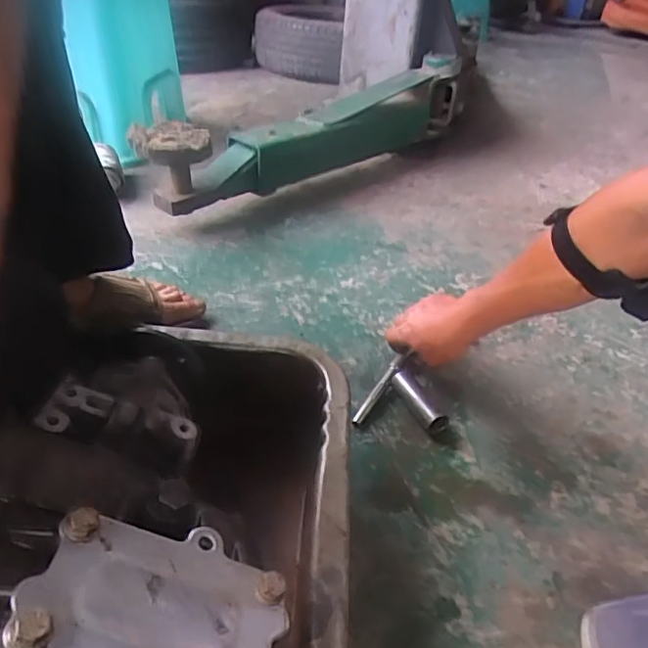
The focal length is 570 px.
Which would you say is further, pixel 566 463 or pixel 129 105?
pixel 129 105

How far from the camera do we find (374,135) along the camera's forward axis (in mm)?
1183

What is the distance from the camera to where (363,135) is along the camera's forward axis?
3.783 feet

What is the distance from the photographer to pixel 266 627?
292 millimetres

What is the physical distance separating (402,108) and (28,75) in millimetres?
902

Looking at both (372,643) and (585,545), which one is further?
(585,545)

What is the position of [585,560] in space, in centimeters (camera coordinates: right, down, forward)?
(23.3, 21.1, 50.9)

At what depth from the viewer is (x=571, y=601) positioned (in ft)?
1.557

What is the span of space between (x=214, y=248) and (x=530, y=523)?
0.599m

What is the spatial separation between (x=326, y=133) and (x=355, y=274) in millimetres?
316

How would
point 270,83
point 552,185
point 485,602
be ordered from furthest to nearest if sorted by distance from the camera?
point 270,83, point 552,185, point 485,602

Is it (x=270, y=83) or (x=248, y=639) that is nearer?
(x=248, y=639)

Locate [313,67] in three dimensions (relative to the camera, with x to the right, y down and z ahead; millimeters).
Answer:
(-33, -818, 1820)

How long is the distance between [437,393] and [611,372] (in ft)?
0.779

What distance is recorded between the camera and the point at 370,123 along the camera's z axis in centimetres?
113.9

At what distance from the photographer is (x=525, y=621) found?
45.4 centimetres

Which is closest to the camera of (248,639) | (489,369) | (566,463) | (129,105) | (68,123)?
(248,639)

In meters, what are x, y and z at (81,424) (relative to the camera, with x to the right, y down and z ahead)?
(-0.168, 0.070, 0.397)

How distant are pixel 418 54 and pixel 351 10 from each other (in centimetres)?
32.6

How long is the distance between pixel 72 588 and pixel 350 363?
476 mm

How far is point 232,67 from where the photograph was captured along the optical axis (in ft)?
6.299

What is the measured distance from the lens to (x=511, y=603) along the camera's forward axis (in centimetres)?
46.3

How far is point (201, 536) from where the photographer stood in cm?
31.7
